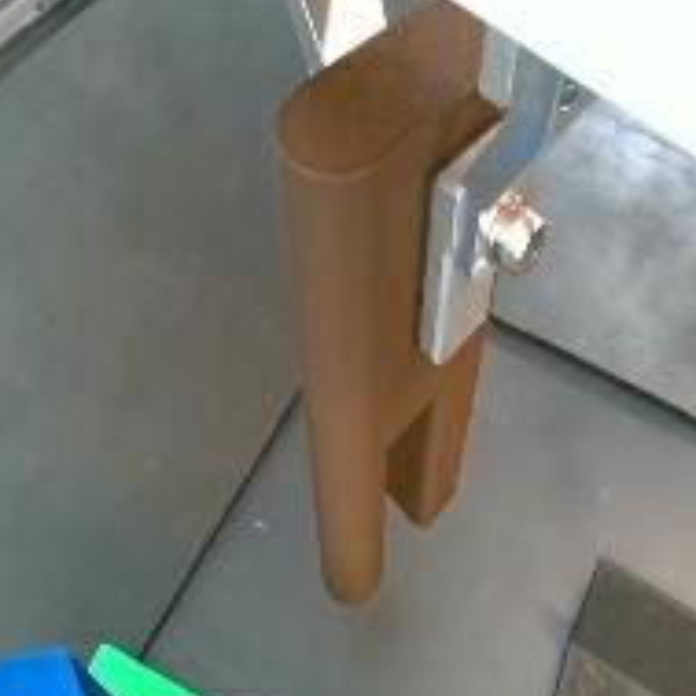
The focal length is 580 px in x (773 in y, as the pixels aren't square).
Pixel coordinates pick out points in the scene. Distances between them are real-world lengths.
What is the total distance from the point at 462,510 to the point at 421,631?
0.065 meters

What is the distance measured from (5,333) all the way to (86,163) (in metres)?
0.082

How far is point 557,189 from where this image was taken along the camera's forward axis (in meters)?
0.405

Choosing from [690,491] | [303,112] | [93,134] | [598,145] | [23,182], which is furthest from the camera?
[598,145]

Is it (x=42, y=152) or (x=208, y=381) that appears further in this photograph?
(x=208, y=381)

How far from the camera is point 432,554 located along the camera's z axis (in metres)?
0.347

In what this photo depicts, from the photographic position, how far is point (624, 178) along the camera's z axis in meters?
0.389

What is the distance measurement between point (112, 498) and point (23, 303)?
8.8 cm

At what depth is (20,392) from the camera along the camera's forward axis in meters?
0.292

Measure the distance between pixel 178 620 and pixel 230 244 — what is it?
176 mm

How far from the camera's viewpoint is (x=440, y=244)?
0.467ft

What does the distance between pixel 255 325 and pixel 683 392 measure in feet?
0.942

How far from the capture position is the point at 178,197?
35.7cm

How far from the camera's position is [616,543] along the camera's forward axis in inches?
13.61

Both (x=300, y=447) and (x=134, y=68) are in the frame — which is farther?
(x=300, y=447)

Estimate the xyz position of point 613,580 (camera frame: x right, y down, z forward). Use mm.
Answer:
(143, 94, 299)

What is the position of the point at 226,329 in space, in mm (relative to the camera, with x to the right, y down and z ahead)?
(-76, -8, 369)

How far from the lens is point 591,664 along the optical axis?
305mm

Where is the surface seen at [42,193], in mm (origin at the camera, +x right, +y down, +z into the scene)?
(-159, -60, 309)

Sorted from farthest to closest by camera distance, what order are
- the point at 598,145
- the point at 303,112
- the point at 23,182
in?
the point at 598,145, the point at 23,182, the point at 303,112

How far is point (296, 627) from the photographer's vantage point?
0.328 metres

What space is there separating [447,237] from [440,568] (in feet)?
0.782

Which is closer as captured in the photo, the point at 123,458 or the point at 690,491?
the point at 123,458
